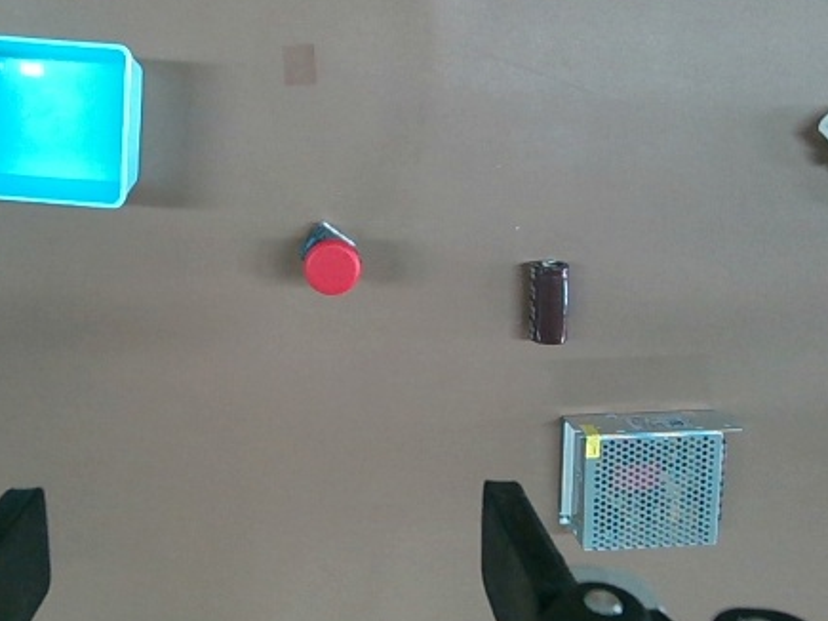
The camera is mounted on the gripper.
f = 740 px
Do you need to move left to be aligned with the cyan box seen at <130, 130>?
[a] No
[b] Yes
[b] Yes
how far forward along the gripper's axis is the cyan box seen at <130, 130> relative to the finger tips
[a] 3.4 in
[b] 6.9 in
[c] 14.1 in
[c] 14.1 in
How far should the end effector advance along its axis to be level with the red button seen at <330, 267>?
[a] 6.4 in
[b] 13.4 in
[b] 13.4 in
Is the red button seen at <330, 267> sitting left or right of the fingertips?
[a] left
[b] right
[b] right
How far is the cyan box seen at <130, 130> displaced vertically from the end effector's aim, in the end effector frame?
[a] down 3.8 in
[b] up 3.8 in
[b] up 3.8 in
